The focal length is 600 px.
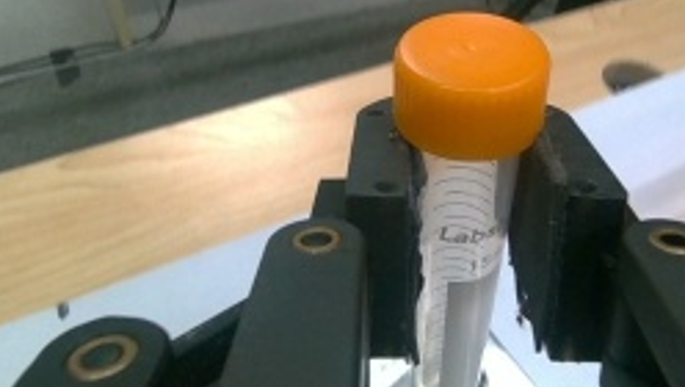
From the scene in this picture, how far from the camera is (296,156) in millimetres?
323

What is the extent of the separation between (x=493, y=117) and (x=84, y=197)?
0.267m

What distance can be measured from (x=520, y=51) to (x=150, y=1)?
5.488ft

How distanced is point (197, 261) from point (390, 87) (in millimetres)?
171

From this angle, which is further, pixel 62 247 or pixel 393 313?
pixel 62 247

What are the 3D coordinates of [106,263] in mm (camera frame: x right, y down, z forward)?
(-102, 30, 276)

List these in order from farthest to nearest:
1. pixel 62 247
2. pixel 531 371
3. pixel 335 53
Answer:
pixel 335 53 > pixel 62 247 > pixel 531 371

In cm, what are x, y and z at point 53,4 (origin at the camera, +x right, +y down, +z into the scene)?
(-76.0, -50.4, 161.9)

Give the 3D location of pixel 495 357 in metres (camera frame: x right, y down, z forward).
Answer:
(0.038, 0.040, 0.149)

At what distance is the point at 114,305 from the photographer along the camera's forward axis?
0.238 m

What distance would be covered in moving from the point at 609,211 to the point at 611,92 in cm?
33.3

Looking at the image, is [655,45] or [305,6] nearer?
[655,45]

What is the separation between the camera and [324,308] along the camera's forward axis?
63mm

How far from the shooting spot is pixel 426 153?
84 mm

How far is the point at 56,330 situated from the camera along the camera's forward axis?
0.761 ft

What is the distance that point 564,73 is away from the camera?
38.2cm

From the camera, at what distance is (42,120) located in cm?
131.8

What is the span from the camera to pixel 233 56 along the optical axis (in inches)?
58.42

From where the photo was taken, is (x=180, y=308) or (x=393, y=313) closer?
(x=393, y=313)

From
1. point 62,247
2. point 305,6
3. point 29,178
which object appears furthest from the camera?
point 305,6

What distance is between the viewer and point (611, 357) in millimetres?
78

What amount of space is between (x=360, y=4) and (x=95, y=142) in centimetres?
80.5
